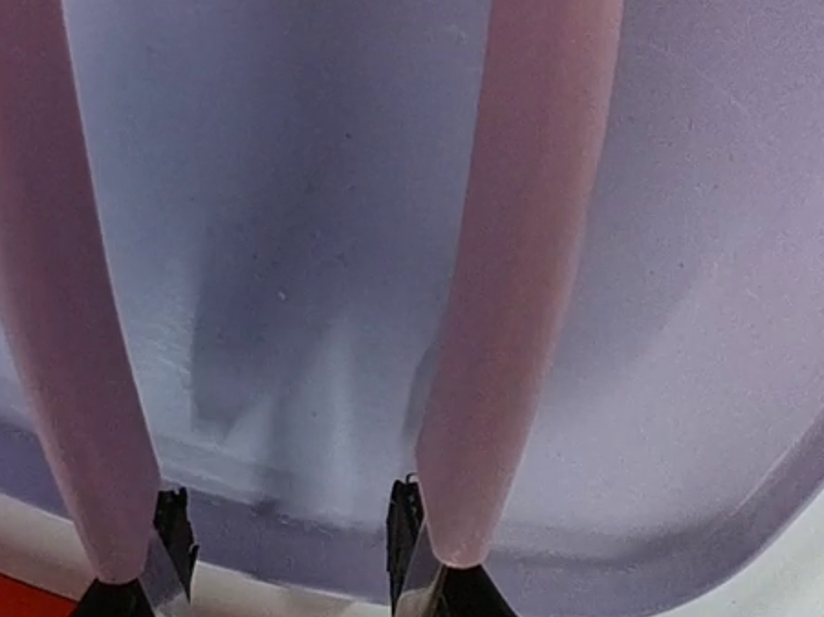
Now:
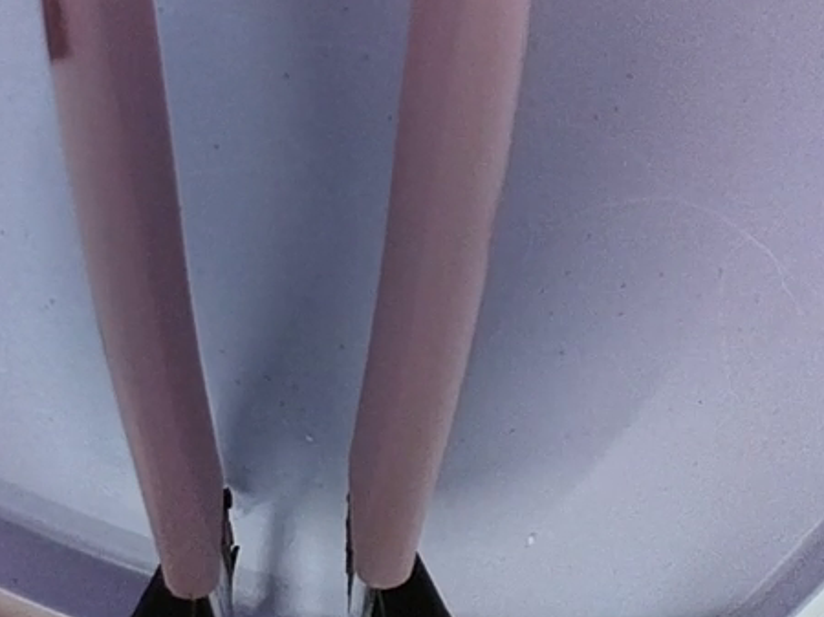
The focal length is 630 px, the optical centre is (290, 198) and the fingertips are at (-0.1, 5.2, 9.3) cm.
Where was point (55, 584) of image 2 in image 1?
[31, 479]
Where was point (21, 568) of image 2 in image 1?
out of view
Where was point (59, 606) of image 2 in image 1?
[36, 501]
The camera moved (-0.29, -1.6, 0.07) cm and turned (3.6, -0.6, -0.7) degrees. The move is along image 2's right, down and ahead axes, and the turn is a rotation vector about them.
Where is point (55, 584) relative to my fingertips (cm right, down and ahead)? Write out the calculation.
Same point in image 1: (31, 479)
Lens distortion: too large to triangulate
Depth by eye ≈ 10.2 cm
Right of the camera ≈ -4.6 cm
Down from the camera ≈ 7.6 cm
Offset = (right, down, depth) − fingertips = (-4.6, 7.6, 10.2) − (-0.1, 5.2, 9.3) = (-4.5, 2.4, 0.9) cm
Between the fingers? no
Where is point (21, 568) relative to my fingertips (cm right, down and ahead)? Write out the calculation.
Same point in image 1: out of view, so can't triangulate
Depth by eye ≈ 10.2 cm
Right of the camera ≈ -5.3 cm
Down from the camera ≈ 7.3 cm
Offset = (right, down, depth) − fingertips = (-5.3, 7.3, 10.2) − (-0.1, 5.2, 9.3) = (-5.2, 2.1, 0.9) cm
Between the fingers? no
